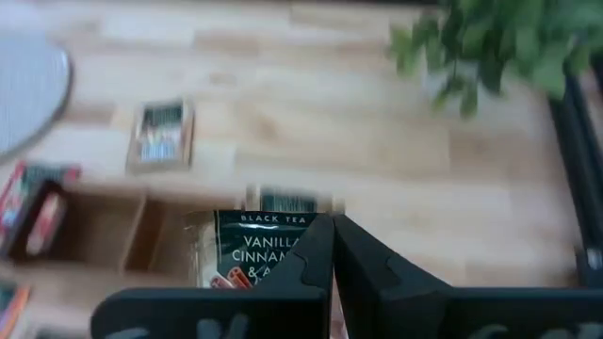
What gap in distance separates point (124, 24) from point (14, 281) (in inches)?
12.67

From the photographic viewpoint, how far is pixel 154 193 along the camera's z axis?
24.7 centimetres

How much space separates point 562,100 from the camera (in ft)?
1.018

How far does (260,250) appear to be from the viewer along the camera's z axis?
0.102 m

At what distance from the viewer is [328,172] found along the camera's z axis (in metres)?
0.301

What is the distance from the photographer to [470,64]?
9.50 inches

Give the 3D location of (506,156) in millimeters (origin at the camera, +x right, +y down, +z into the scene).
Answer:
(201, -15, 301)

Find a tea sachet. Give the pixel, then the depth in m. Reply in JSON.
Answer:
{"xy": [252, 247], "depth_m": 0.102}

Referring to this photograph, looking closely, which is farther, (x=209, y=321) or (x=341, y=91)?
(x=341, y=91)

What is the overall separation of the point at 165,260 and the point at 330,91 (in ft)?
0.778

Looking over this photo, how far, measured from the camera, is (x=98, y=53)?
38.1 centimetres

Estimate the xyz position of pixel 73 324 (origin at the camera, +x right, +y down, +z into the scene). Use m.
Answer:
(-0.190, 0.127, 0.251)

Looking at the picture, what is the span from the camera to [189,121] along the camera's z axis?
1.086 ft

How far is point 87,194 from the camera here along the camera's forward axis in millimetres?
258

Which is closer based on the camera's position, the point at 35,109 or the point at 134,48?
the point at 35,109

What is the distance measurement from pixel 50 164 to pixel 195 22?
0.785 ft

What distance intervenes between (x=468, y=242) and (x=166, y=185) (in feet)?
0.940
